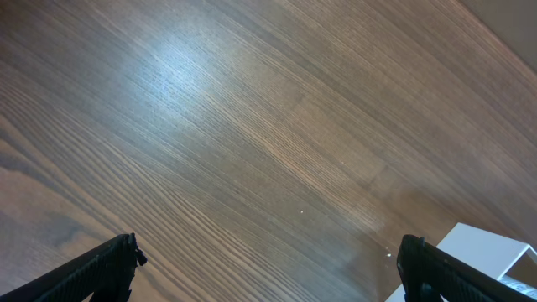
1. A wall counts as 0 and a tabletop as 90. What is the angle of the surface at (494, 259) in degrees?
about 1 degree
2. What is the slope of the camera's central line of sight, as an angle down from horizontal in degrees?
about 83 degrees
